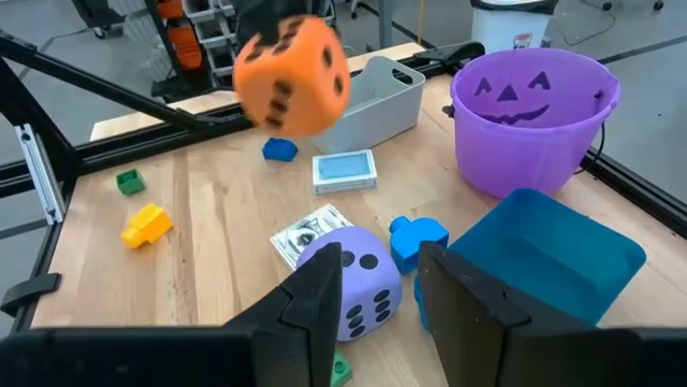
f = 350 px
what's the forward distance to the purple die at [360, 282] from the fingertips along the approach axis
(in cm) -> About 15.8 cm.
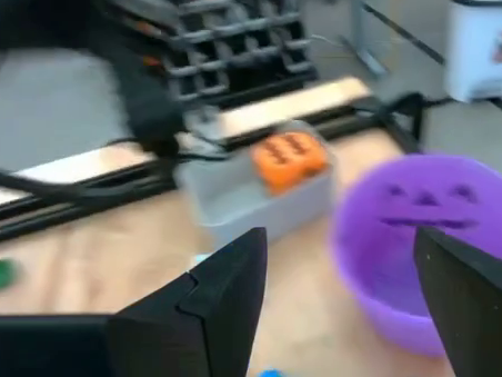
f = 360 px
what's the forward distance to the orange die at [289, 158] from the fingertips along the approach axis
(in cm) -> About 36.2 cm.
